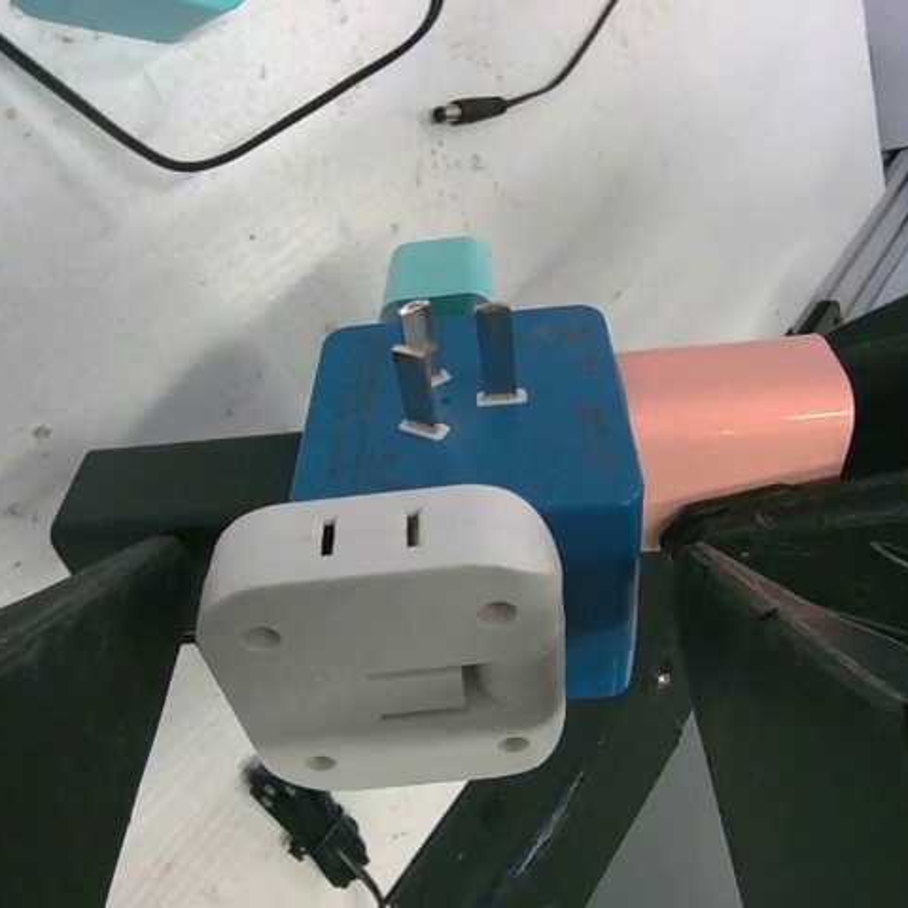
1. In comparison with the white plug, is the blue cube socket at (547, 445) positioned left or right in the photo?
right
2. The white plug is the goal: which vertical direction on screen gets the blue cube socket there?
down
